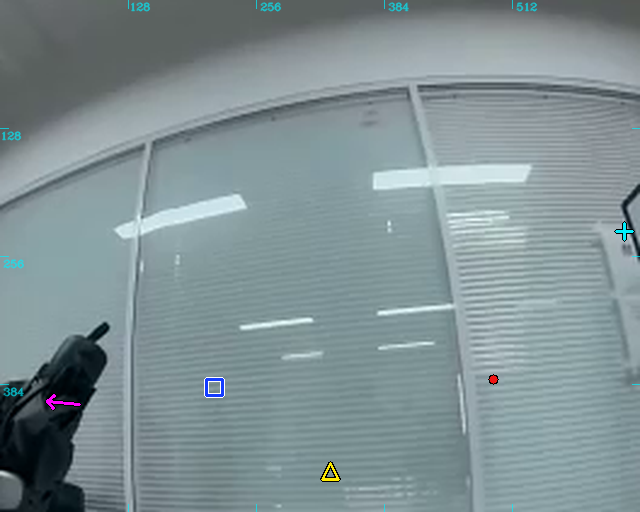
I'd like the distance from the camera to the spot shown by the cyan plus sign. 110.5 cm
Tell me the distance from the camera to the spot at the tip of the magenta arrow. 20.9 cm
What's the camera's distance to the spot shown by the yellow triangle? 91.3 cm
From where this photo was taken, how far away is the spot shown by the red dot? 96.7 cm
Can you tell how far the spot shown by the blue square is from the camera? 108.2 cm
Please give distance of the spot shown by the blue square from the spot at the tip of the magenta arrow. 93.8 cm
